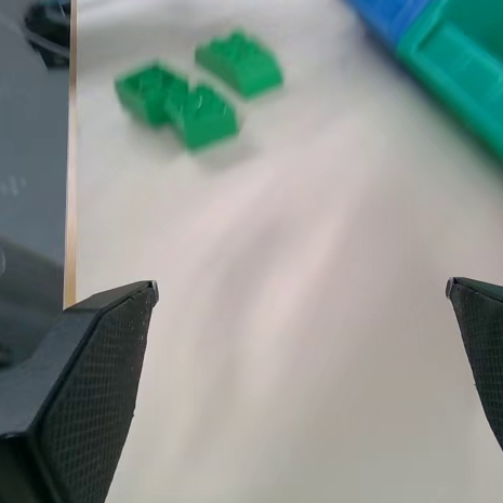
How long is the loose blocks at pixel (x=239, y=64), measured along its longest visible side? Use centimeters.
5.2 centimeters
